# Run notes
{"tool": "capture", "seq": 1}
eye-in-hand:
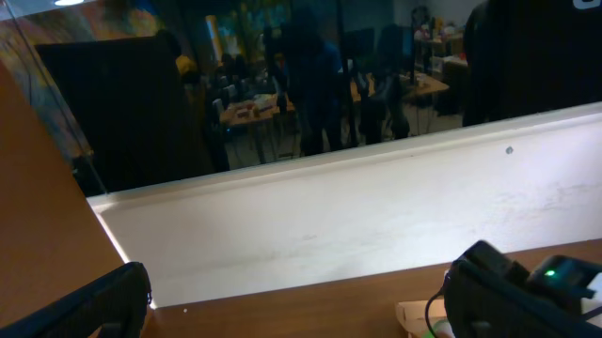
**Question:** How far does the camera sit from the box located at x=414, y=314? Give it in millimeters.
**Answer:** Approx. 754 mm

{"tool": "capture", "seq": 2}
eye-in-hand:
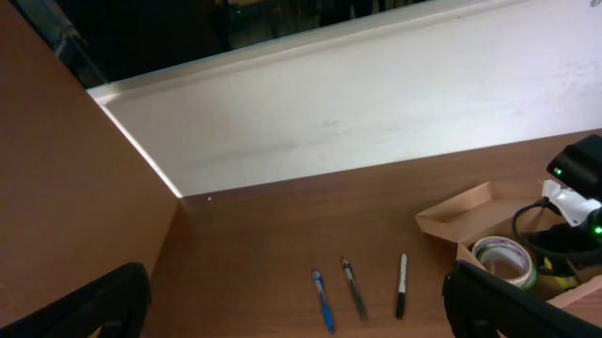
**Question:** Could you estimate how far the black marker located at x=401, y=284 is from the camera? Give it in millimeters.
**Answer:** Approx. 610 mm

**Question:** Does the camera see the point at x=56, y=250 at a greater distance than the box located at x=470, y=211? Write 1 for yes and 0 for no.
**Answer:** 0

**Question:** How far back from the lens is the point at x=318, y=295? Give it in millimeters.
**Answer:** Approx. 645 mm

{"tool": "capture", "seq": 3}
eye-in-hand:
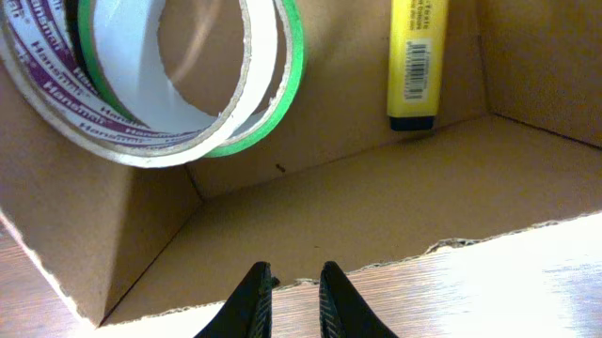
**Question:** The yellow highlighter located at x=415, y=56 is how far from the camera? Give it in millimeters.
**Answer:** Approx. 153 mm

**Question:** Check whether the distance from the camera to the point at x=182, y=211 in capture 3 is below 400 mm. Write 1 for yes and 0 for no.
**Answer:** 1

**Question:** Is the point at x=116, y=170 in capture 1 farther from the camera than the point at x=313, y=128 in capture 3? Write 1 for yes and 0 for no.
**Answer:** 1

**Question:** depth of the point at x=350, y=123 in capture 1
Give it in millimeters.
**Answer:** Approx. 827 mm

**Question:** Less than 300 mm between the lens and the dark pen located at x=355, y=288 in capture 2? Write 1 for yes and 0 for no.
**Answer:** 0

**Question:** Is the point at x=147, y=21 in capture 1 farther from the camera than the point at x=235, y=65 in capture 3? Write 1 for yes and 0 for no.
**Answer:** 1

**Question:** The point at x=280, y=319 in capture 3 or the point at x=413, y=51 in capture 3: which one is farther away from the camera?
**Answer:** The point at x=280, y=319 in capture 3

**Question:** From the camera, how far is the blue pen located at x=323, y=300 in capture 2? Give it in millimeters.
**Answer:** Approx. 628 mm

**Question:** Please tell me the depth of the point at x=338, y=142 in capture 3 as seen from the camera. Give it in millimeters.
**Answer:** Approx. 179 mm

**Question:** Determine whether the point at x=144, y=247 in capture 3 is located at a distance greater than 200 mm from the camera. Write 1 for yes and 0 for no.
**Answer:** 0

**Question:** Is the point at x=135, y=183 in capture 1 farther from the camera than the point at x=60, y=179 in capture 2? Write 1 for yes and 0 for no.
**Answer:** 1

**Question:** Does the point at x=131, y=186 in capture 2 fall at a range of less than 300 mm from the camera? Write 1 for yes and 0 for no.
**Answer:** 0

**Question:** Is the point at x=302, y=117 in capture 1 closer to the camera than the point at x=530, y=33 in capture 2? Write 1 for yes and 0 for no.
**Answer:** 0

